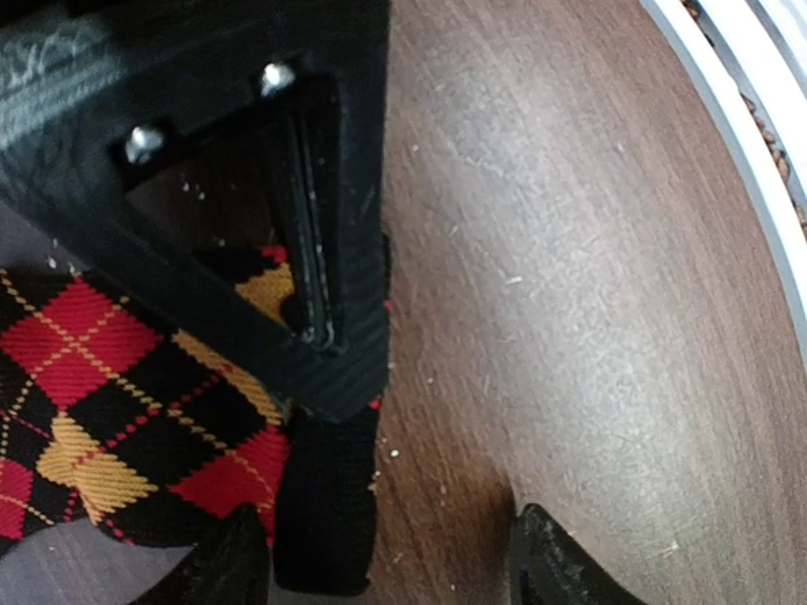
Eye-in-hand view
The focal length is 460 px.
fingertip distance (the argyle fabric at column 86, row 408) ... 8.2 cm.
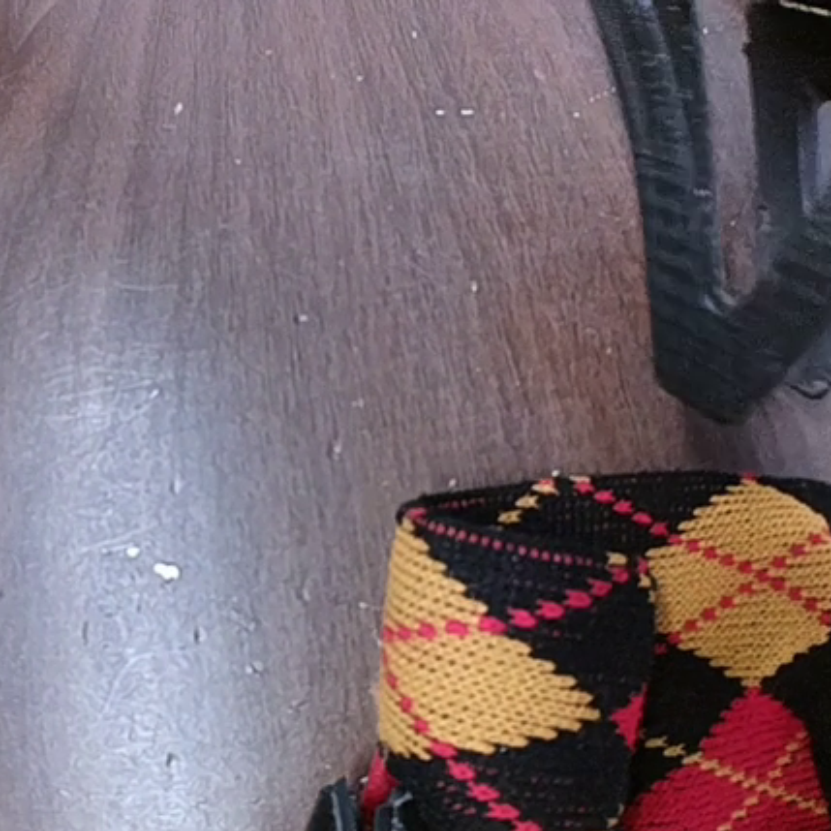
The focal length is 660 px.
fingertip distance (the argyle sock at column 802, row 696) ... 7.5 cm.
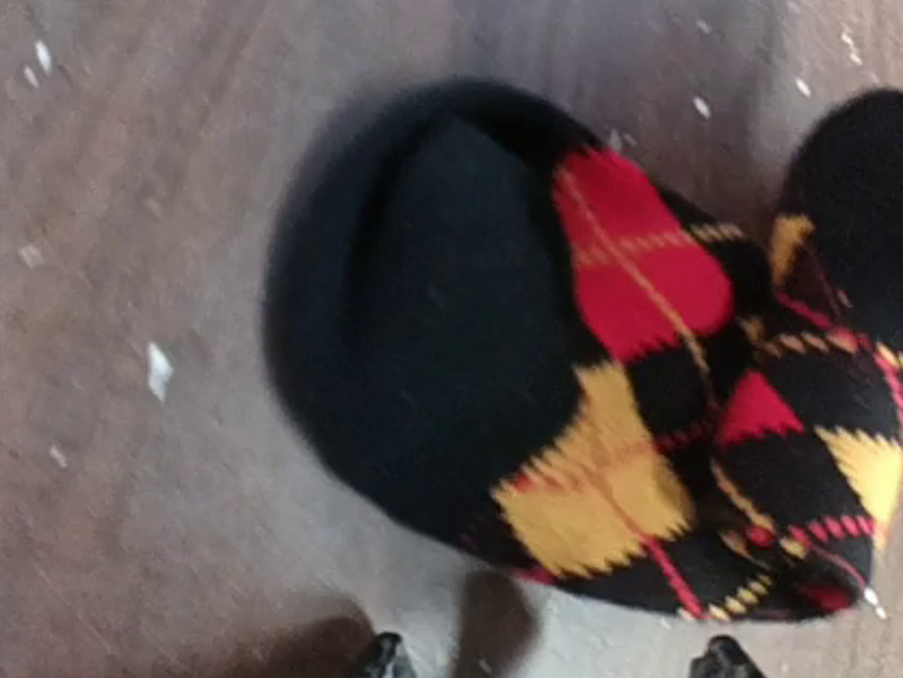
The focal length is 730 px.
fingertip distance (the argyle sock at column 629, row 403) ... 4.4 cm.
